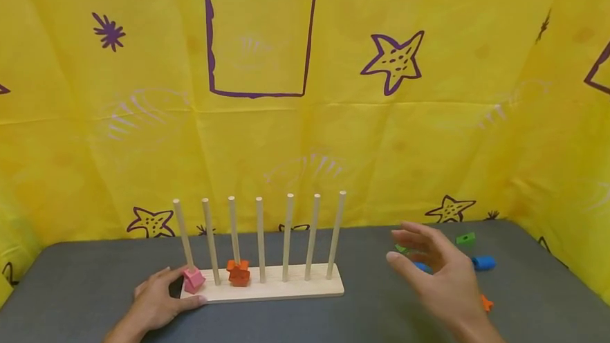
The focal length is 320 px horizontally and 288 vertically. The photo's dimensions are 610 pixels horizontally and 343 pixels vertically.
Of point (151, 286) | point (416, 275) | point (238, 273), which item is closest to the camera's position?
point (416, 275)

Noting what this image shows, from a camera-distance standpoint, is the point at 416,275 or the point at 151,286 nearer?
the point at 416,275

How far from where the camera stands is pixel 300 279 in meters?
0.56

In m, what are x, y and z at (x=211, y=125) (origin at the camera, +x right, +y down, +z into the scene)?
(-0.152, -0.084, 0.515)

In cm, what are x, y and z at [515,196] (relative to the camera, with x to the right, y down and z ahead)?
(44.8, 6.0, 74.0)

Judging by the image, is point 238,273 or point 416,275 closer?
point 416,275

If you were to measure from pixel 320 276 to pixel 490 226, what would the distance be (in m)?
0.44

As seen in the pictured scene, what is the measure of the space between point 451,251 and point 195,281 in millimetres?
382

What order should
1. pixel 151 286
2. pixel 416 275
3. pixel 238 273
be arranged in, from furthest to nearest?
pixel 238 273 > pixel 151 286 > pixel 416 275

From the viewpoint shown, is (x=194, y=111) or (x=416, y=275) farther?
(x=194, y=111)

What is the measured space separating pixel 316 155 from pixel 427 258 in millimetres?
266

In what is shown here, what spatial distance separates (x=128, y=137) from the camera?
50.6 cm

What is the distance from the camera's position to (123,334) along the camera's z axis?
0.39 m

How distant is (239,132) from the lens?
525mm

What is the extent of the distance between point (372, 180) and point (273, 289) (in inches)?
11.68

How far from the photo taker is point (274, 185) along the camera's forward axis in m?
0.59

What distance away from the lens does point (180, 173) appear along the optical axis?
0.57 m

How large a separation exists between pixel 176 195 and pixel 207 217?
19.0 cm

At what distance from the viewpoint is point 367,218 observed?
0.70m

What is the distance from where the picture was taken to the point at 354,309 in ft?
1.79

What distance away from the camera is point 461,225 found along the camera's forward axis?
29.81 inches

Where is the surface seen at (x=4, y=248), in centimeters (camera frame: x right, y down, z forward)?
(-55.9, 15.8, 54.0)

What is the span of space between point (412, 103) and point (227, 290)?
1.549 ft
